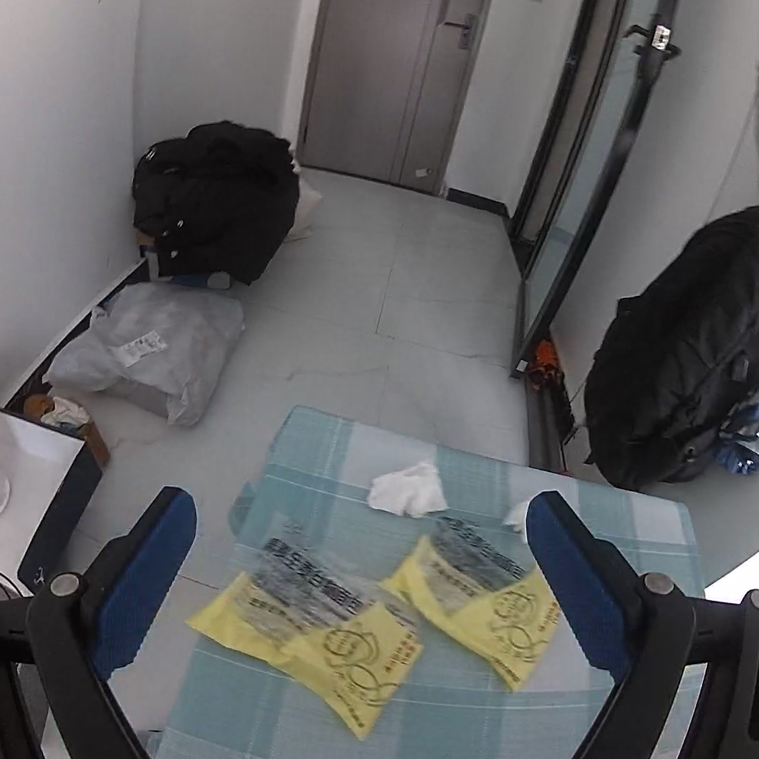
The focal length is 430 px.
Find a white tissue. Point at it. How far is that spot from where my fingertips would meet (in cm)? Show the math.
Where the fingertips would meet: at (356, 492), depth ≈ 13.1 cm
White tissue: at (411, 490), depth ≈ 30.2 cm
Forward = object depth - fingertip depth = 30.2 - 13.1 = 17.1 cm
Right of the fingertips ≈ 3.9 cm
Down from the fingertips ≈ 4.5 cm
Straight-line distance = √(forward² + right² + down²) = √(17.1² + 3.9² + 4.5²) = 18.1 cm
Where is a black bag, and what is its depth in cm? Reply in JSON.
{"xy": [214, 194], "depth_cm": 85.3}
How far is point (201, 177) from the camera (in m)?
0.862
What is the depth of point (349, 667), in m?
0.210
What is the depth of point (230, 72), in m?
1.236
